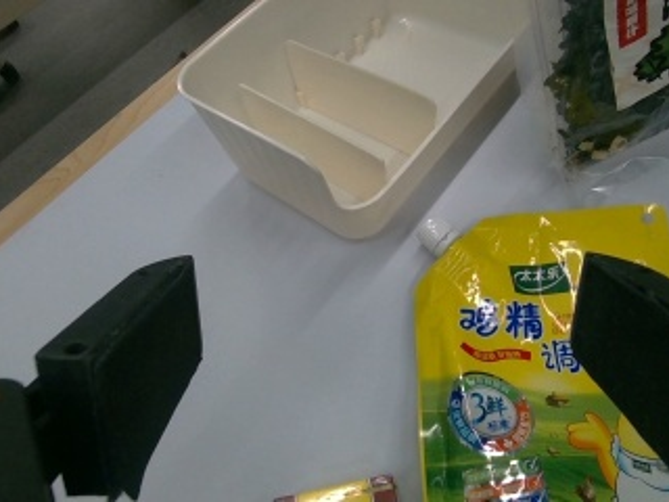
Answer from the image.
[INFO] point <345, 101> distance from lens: 0.33 meters
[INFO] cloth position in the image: Not found
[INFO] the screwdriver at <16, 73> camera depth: No screwdriver in view
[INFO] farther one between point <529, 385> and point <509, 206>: Point <509, 206>
